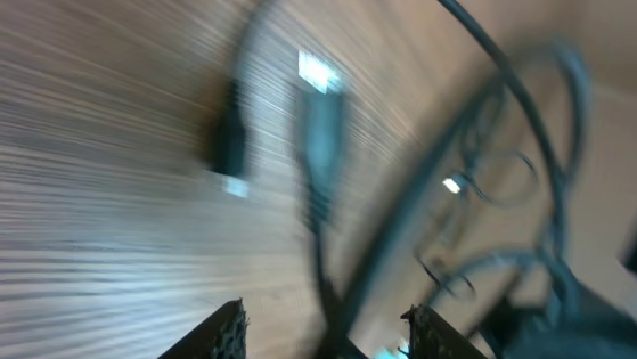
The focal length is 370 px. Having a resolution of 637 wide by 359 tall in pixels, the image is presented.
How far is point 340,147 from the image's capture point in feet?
0.76

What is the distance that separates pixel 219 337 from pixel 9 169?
0.09m

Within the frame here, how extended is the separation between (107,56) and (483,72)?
30.4cm

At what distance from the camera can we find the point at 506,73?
1.195 ft

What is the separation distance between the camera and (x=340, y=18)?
0.585 feet

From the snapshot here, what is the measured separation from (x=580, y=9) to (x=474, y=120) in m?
0.22

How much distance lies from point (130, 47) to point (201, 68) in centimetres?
2.6

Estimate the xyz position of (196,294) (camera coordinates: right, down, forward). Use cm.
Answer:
(-6.8, 6.4, 20.7)

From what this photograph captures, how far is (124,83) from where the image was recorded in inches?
5.00

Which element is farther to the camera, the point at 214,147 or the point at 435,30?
the point at 435,30

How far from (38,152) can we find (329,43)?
0.13m

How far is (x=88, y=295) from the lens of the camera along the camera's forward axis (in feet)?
0.52

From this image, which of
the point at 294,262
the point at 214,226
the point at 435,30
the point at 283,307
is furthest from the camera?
the point at 283,307

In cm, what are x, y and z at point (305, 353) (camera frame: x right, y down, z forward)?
(-1.2, 17.8, 37.1)

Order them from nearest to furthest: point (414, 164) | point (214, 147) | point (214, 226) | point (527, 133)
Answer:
point (214, 147) < point (214, 226) < point (414, 164) < point (527, 133)

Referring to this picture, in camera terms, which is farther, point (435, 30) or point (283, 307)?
point (283, 307)

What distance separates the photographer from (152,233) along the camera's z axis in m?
0.17

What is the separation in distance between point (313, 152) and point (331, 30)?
68 mm

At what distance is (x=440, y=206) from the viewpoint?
43.1 centimetres

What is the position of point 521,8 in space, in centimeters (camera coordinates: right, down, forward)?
(17.5, -14.7, 31.3)

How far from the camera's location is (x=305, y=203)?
0.776ft

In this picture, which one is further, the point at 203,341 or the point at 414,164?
the point at 414,164

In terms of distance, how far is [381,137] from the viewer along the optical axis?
25.9cm
